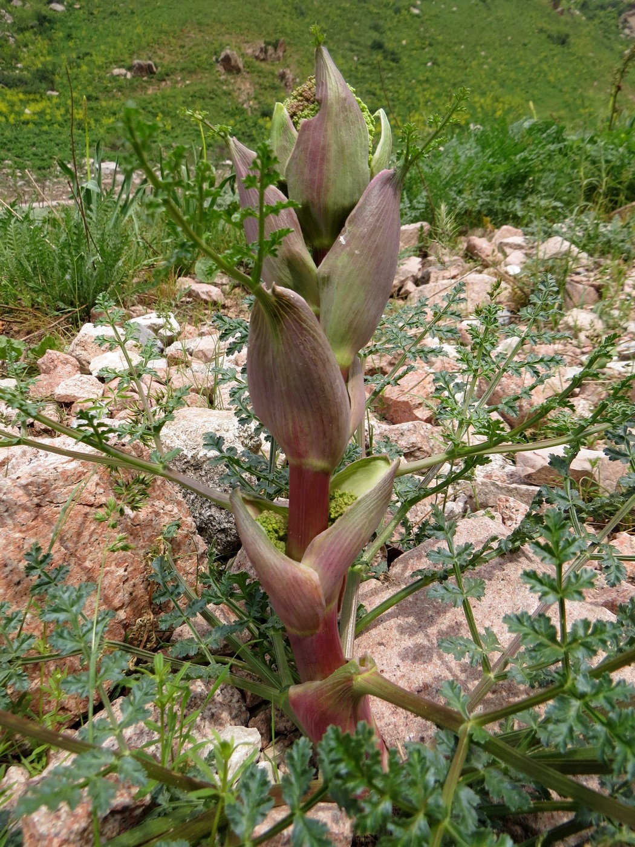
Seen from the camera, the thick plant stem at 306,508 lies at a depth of 18.0 inches.
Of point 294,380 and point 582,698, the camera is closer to point 582,698.
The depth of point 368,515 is 17.5 inches.
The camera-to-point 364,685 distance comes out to 16.6 inches.
